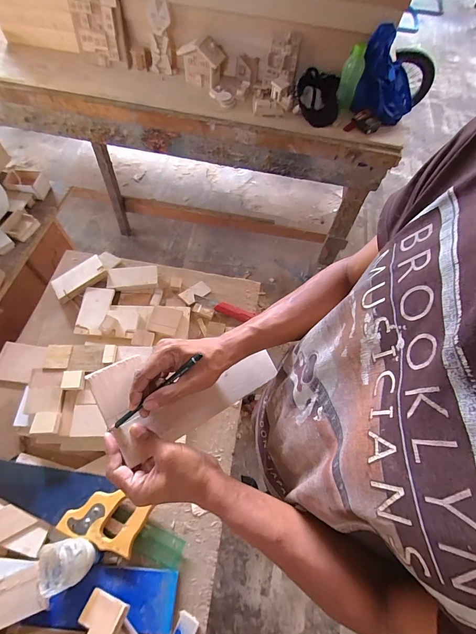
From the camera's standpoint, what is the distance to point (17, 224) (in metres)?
0.808

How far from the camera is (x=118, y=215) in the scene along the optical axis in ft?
5.655

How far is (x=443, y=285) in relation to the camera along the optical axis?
21.9cm

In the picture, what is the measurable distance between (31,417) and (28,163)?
2.096 m

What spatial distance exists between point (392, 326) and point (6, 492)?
71.2 centimetres

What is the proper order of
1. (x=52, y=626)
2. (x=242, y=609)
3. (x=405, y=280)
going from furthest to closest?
(x=242, y=609) → (x=52, y=626) → (x=405, y=280)

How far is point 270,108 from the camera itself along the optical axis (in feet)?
3.757

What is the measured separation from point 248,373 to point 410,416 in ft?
0.981

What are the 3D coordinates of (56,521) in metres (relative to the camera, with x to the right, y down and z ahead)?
(-0.322, 0.362, 0.556)

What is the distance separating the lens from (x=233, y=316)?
2.505 ft

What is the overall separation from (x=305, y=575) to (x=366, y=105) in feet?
4.475

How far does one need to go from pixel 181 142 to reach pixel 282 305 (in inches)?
44.37

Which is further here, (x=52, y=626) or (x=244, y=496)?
(x=52, y=626)

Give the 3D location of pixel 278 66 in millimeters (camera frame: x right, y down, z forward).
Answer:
(148, -911, 1143)

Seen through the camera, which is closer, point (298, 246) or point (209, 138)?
point (209, 138)

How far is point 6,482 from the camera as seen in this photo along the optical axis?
583 mm

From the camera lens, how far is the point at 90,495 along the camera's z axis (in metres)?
0.578

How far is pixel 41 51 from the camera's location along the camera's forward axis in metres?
1.272

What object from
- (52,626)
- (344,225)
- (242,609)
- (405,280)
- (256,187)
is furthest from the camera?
(256,187)

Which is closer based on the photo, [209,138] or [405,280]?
[405,280]

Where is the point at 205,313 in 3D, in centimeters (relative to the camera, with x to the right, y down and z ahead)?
(-7.8, -0.8, 75.9)

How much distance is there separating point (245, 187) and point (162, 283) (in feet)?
4.895

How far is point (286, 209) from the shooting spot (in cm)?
197.2
